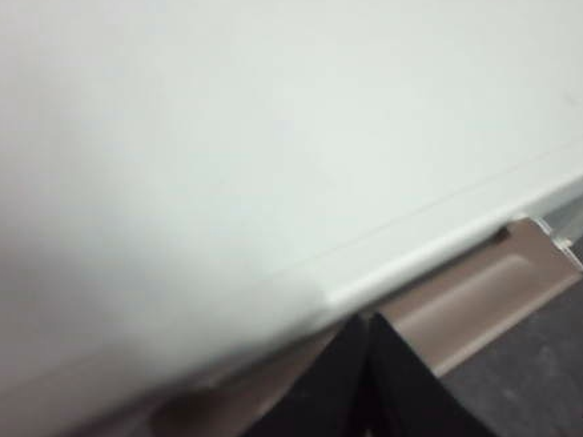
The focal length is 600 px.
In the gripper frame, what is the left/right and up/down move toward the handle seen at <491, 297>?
1.4 in to the right, 1.0 in down
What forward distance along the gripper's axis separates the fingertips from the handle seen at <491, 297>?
2.1 in
